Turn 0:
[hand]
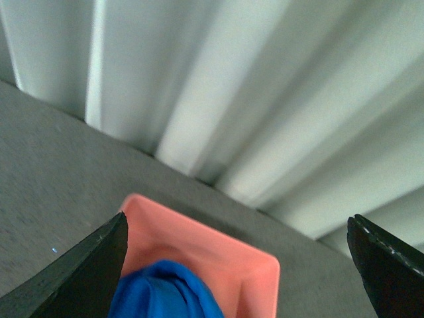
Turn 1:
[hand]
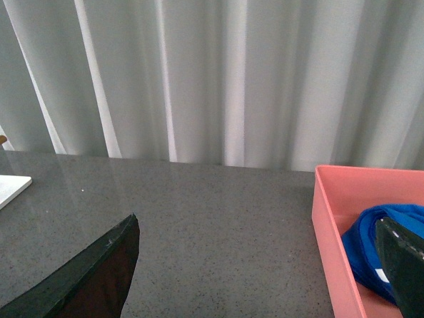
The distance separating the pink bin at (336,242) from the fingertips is 29 centimeters.
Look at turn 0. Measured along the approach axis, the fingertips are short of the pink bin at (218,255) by 23 centimeters.
